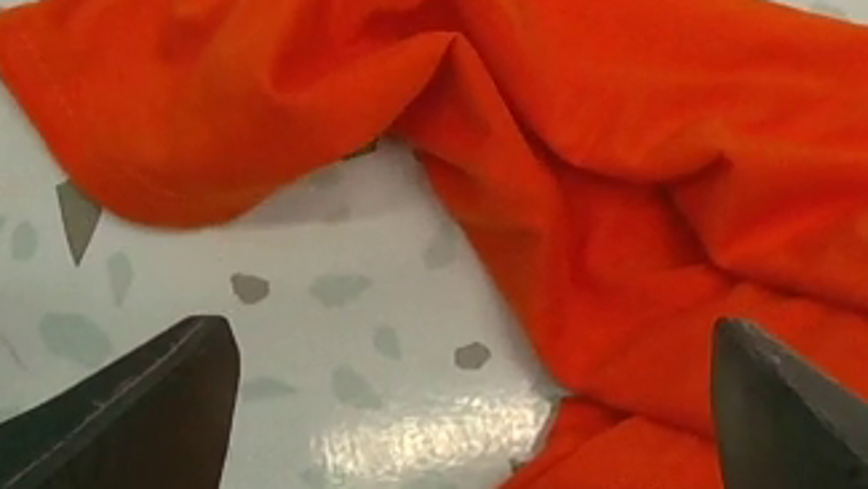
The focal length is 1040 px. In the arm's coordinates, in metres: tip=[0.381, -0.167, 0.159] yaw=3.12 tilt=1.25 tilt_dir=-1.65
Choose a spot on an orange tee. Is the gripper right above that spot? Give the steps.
Orange tee: at (778, 164)
Spot straight below the gripper: (406, 474)
Gap right in the picture ≈ 0.098 m
Gap up in the picture ≈ 0.081 m
Picture right, in the arm's axes = (cos(yaw), sin(yaw)) = (cos(3.12), sin(3.12)) = (-1.000, 0.022)
Picture up, in the arm's axes = (-sin(yaw), cos(yaw)) = (-0.022, -1.000)
Move = gap right × picture right + gap up × picture up = 0.098 × (-1.000, 0.022) + 0.081 × (-0.022, -1.000) = (-0.100, -0.079) m
Target = tip + move = (0.381, -0.167) + (-0.100, -0.079) = (0.281, -0.246) m
Length of the move = √((-0.100)² + (-0.079)²) = 0.127 m
Lined up (within 0.02 m)? 0.127 ≥ 0.02, so no
